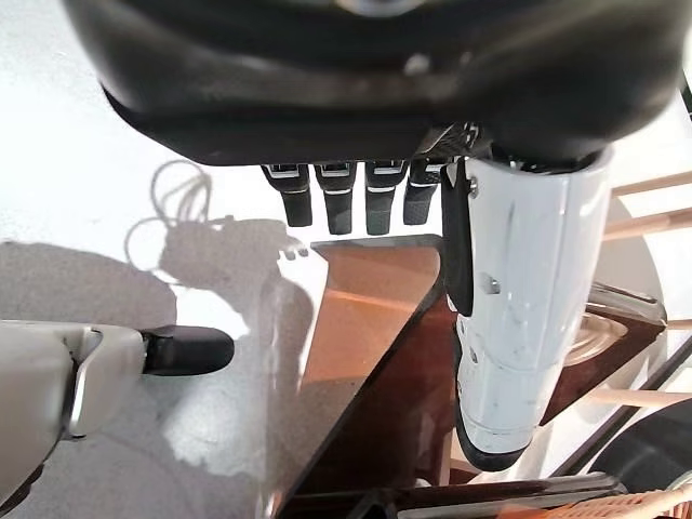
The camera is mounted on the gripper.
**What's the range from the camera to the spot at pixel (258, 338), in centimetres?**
50.9cm

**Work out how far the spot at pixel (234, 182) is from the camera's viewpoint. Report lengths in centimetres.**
53.5cm

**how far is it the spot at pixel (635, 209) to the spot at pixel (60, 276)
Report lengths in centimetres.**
128.8cm

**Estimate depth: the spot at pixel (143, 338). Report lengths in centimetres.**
40.8cm

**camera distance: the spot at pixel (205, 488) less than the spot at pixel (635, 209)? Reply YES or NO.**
YES

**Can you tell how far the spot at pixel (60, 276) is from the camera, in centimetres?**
42.3cm

